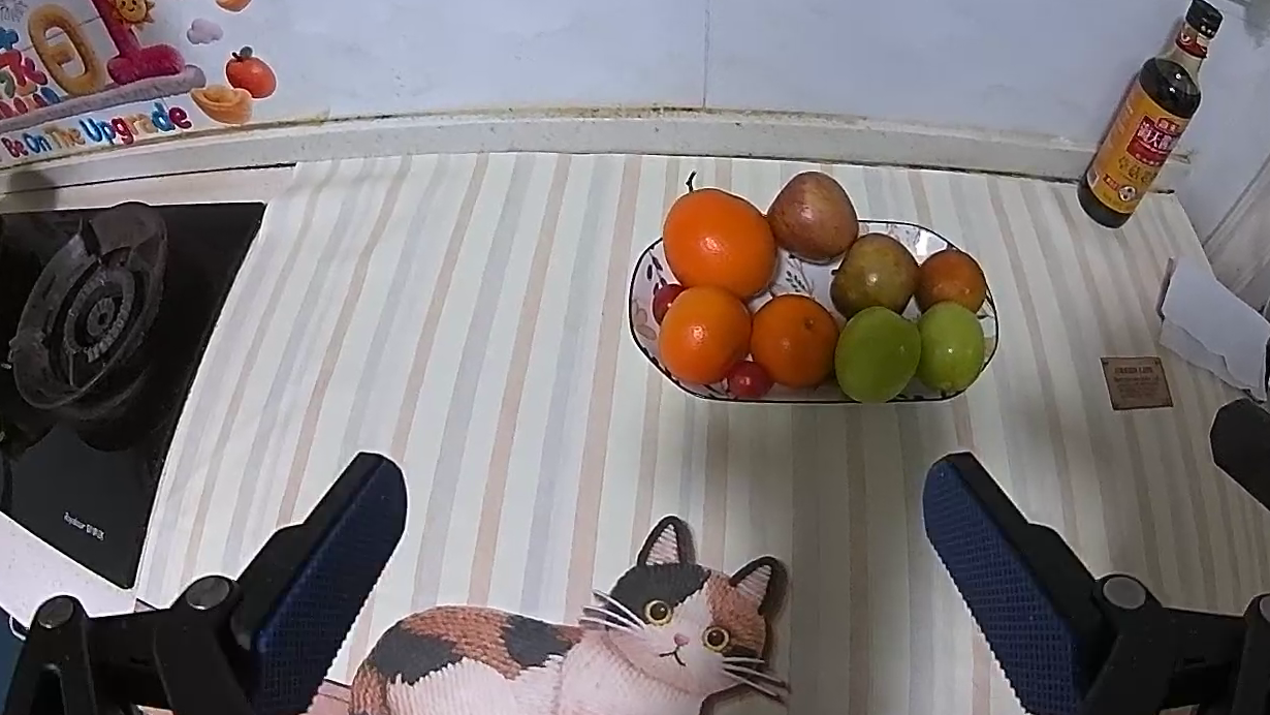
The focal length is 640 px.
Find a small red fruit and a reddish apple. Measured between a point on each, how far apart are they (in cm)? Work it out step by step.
Small red fruit: pixel (749, 377), depth ~ 41.0 cm
Reddish apple: pixel (812, 217), depth ~ 44.4 cm
Gap across the image ~ 11.9 cm
Depth gap = 44.4 - 41.0 = 3.4 cm
Total distance = sqrt(gap across the image**2 + depth gap**2) = sqrt(11.9**2 + 3.4**2) = 12.4 cm
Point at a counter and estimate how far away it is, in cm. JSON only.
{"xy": [493, 294], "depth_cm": 50.7}
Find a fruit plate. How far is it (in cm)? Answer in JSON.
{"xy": [985, 341], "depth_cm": 40.3}
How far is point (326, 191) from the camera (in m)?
0.585
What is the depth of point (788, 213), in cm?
45.0
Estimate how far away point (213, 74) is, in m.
0.529
